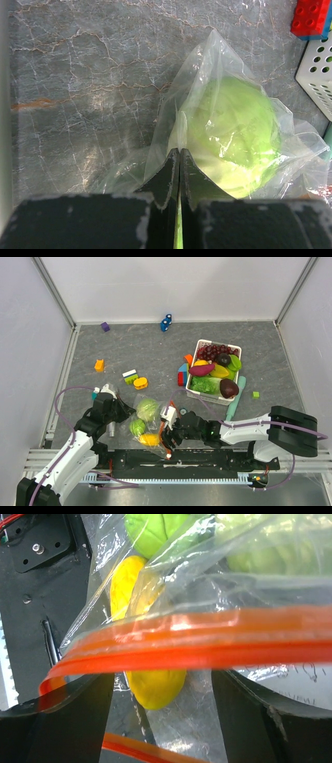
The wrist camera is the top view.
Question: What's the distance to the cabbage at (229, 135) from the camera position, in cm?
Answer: About 15.3 centimetres

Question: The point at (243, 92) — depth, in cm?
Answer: About 16.9 centimetres

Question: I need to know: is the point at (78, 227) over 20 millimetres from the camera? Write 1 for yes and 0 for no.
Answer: 1

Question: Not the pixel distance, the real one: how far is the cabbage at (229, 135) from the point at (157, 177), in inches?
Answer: About 3.0 inches

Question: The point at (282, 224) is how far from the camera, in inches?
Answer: About 1.2 inches

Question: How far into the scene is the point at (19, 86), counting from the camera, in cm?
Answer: About 13.7 centimetres

